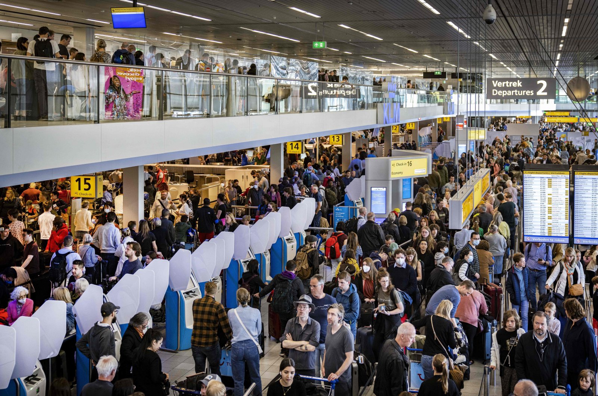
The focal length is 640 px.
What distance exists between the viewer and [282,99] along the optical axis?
1695cm

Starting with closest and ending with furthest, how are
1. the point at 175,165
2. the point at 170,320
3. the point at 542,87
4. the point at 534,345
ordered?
the point at 534,345 < the point at 170,320 < the point at 542,87 < the point at 175,165

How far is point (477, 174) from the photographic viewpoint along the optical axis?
1308 cm

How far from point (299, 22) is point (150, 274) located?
16.6 m

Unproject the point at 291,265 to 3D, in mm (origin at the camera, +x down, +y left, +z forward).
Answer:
(907, 98, 8602)

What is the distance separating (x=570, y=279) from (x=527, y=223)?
4.51 ft

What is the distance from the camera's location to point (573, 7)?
18.3 meters

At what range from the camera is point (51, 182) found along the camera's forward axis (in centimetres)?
1969

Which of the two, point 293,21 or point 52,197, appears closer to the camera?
point 52,197

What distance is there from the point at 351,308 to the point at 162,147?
5632mm

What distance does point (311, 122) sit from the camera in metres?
19.0

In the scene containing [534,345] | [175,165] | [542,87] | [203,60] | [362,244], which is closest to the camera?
[534,345]

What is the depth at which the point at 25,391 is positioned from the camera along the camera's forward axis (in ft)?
20.8

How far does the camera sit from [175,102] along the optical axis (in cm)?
1217

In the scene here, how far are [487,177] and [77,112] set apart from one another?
890 cm

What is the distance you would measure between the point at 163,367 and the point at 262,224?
3618 millimetres

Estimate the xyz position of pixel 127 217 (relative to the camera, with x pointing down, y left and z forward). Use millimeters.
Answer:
(412, 3639, 13523)

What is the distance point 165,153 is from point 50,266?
3563mm

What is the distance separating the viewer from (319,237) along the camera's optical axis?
15102 millimetres

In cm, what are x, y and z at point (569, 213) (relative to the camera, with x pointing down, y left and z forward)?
(20, -348, 820)

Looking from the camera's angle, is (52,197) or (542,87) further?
(542,87)

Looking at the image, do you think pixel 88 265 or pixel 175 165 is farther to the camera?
pixel 175 165

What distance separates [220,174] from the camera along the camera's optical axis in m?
24.1
